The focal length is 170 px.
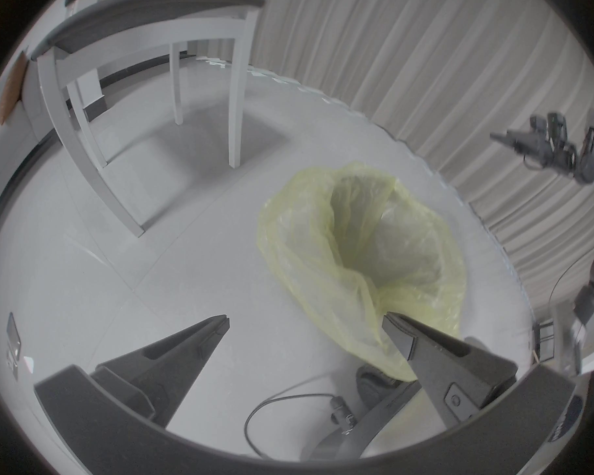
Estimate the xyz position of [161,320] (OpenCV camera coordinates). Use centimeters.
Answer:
(-27.6, 17.1, 26.7)

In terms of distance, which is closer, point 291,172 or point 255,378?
point 255,378

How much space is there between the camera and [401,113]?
2.837 feet

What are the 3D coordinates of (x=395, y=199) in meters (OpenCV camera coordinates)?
(0.171, -0.065, 0.263)

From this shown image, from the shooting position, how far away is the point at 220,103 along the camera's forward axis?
650 mm

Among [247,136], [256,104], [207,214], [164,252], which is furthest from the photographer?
[256,104]

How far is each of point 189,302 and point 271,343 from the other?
7.49 inches

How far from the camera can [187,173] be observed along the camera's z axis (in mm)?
431

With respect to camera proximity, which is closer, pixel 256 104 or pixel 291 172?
pixel 291 172

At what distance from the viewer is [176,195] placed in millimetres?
392

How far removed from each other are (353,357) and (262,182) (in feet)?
1.750

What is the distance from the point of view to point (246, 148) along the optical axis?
0.542 meters

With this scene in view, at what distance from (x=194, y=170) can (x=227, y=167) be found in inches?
4.02

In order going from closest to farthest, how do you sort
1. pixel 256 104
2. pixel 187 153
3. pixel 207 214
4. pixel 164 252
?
pixel 164 252 → pixel 207 214 → pixel 187 153 → pixel 256 104

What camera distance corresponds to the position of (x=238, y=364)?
0.912ft

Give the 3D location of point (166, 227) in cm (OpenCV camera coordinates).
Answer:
(-31.9, -2.4, 35.1)

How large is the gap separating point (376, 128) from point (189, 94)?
1.227m

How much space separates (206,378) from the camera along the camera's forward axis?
247 millimetres

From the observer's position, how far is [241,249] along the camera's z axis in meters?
0.385

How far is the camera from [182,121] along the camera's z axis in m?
0.510

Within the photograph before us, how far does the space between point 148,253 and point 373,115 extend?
4.604ft

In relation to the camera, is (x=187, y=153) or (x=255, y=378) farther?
(x=187, y=153)

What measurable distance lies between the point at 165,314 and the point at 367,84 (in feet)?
4.898
